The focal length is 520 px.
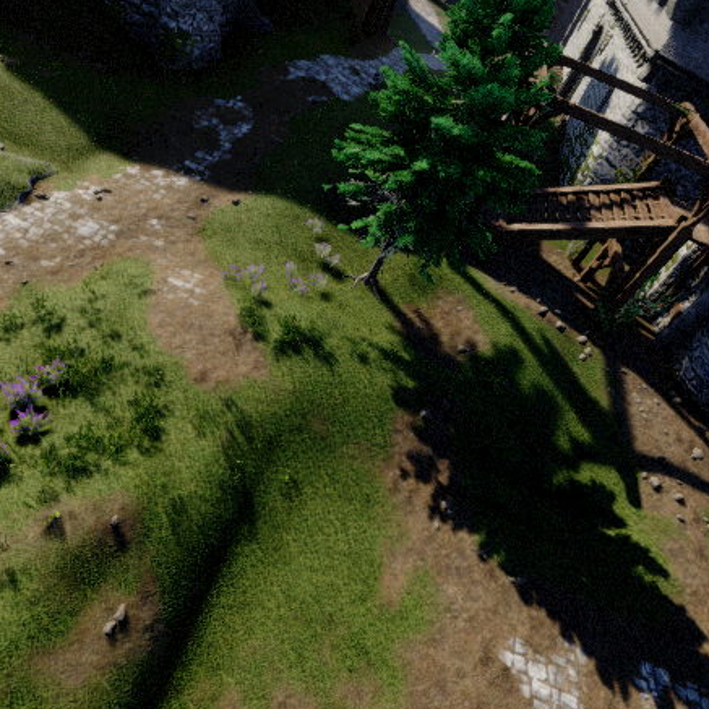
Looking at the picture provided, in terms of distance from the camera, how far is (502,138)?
12.2 m

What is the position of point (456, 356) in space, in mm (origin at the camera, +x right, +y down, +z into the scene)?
(3198, -79, 16487)

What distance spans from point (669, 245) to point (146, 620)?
1737 centimetres

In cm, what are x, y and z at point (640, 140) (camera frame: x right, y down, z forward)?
(834, -633, 1455)

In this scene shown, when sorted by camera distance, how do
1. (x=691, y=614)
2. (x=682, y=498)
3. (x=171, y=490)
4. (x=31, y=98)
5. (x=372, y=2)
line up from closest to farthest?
(x=171, y=490) → (x=691, y=614) → (x=682, y=498) → (x=31, y=98) → (x=372, y=2)

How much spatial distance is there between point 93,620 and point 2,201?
1292cm

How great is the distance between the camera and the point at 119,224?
16.5 meters

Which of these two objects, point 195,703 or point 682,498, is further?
point 682,498

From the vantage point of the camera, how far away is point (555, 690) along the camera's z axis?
11.9m

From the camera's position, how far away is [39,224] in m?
15.7

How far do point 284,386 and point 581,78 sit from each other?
3505cm

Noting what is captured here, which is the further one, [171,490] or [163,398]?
[163,398]

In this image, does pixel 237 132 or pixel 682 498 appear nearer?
pixel 682 498

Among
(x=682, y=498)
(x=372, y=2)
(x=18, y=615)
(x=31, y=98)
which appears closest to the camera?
(x=18, y=615)

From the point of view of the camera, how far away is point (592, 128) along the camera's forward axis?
28.0 metres

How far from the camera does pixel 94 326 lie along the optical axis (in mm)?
13333

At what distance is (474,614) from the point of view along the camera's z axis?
40.5 feet

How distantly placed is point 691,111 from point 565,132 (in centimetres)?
1563

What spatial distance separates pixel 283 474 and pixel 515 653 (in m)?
6.28

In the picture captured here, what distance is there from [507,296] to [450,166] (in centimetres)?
800

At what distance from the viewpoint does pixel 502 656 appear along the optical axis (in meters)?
12.0

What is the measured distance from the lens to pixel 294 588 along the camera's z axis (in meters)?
11.7

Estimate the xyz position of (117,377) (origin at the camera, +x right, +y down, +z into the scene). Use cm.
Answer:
(-565, 44, 1247)
